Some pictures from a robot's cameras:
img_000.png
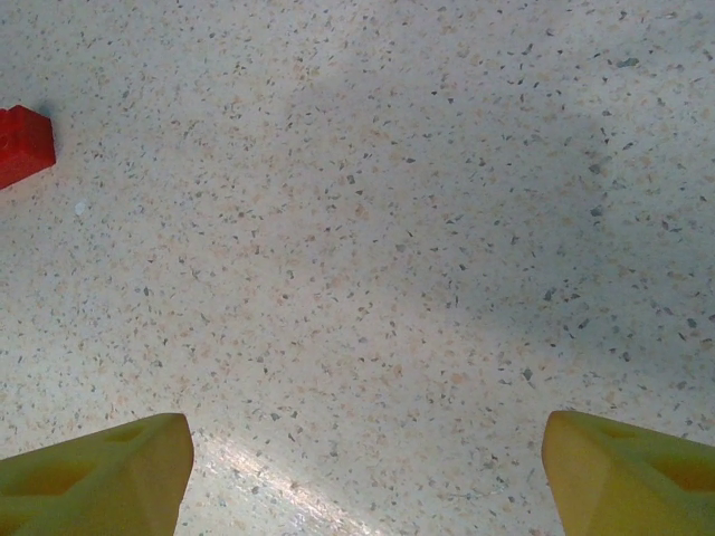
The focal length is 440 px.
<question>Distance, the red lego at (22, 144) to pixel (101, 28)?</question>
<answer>approx 8.5 cm</answer>
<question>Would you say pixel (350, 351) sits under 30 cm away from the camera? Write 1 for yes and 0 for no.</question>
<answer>1</answer>
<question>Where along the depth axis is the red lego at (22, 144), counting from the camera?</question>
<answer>The camera is 24.8 cm from the red lego at (22, 144).</answer>
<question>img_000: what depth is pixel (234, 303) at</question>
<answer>21.2 cm or so.</answer>
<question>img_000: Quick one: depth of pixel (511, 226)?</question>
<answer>17.6 cm from the camera.</answer>
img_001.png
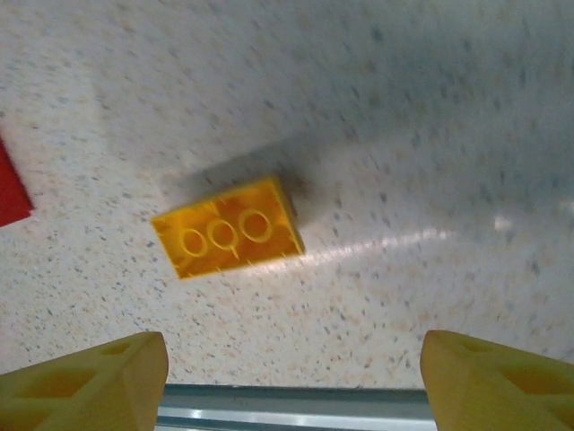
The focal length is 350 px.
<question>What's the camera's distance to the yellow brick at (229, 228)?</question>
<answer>I'd estimate 14.5 cm.</answer>
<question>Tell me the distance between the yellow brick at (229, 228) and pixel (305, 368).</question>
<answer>roughly 8.9 cm</answer>
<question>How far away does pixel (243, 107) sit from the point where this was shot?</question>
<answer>Looks like 14.2 cm.</answer>
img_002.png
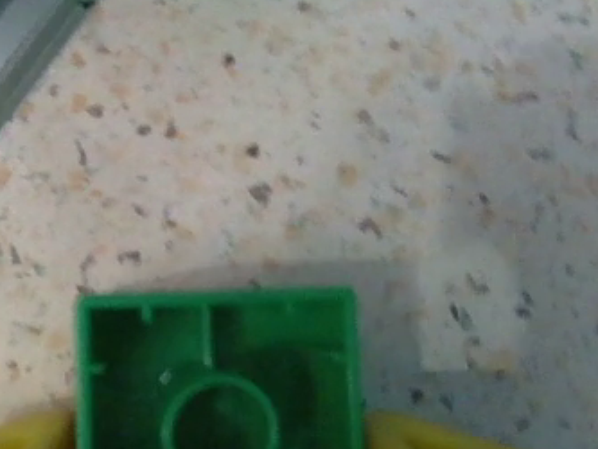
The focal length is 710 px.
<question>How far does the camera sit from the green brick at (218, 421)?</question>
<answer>It's 8.3 cm away.</answer>
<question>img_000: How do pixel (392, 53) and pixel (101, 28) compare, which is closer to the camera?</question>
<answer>The nearer one is pixel (392, 53).</answer>
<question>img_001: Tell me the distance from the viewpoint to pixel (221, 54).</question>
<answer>13.7 cm.</answer>
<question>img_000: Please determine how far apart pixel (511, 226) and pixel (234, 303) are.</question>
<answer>~13.1 cm</answer>
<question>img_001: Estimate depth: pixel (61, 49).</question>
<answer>Close to 16.3 cm.</answer>
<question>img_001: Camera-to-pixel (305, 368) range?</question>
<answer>18.2 cm from the camera.</answer>
